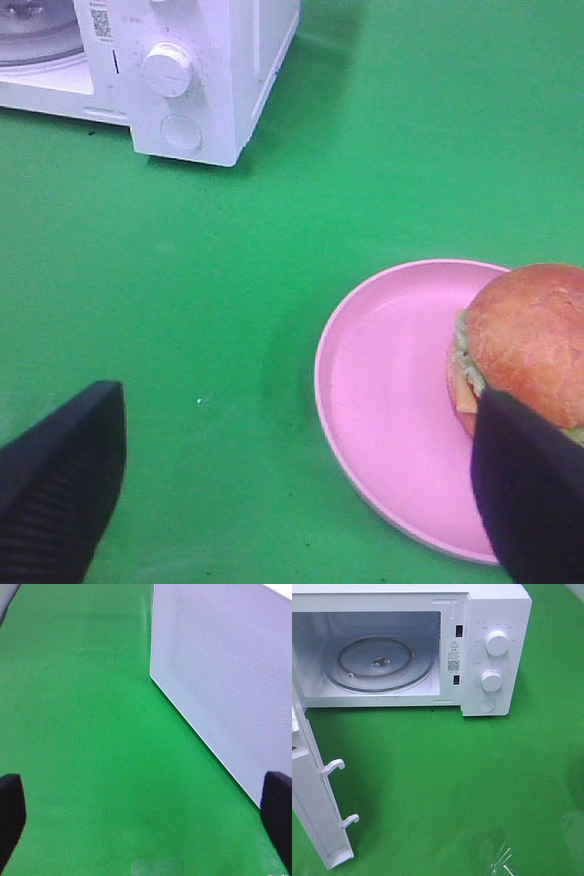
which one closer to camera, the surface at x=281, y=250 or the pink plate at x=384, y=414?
pink plate at x=384, y=414
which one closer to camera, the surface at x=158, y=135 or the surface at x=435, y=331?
surface at x=435, y=331
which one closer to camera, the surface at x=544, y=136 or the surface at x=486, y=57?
surface at x=544, y=136
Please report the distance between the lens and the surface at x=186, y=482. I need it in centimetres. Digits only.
36.1
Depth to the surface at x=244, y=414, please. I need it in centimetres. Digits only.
38.9
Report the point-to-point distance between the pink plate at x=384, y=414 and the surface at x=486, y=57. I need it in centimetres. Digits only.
48.2
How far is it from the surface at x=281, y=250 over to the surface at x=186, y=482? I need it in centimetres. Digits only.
19.6
